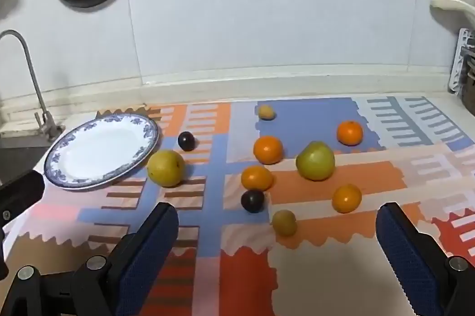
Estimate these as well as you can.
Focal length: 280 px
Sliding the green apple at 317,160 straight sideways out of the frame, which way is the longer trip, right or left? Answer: Left
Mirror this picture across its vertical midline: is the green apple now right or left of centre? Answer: Left
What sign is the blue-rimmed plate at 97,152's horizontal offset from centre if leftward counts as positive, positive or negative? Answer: Positive
